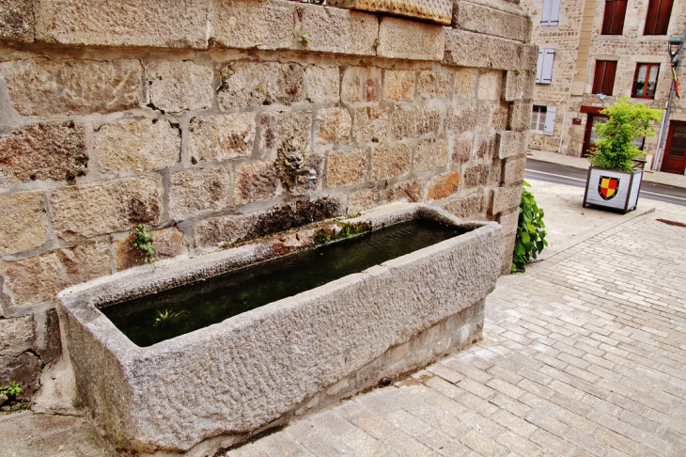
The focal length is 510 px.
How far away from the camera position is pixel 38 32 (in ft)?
6.15

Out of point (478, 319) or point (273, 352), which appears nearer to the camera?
point (273, 352)

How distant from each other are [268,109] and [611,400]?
8.53ft

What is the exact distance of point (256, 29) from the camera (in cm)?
253

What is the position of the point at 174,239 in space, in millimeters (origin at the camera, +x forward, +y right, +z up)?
(2516, -839, -54)

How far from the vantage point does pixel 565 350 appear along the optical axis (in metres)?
3.60

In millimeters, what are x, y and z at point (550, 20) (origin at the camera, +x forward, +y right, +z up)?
(17688, 7246, 7279)

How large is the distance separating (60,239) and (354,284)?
1282 millimetres

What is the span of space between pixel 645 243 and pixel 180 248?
655 cm

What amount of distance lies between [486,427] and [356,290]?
0.97 metres

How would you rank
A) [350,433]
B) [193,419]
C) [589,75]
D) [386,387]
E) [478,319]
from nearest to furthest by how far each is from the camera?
[193,419] < [350,433] < [386,387] < [478,319] < [589,75]

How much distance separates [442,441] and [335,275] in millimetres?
964

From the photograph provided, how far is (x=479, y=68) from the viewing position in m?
4.15

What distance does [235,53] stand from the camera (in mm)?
2539

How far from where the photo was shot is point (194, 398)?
1.85 m

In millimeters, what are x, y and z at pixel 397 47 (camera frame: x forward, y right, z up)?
(3297, 352, 1179)

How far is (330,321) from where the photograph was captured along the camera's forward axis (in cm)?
228

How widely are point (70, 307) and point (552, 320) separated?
3.53 metres

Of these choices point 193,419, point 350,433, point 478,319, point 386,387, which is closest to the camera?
point 193,419

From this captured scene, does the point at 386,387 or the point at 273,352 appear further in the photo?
the point at 386,387

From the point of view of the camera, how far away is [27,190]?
199 centimetres

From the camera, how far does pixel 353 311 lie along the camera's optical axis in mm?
2389

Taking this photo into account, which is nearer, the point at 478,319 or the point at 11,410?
the point at 11,410
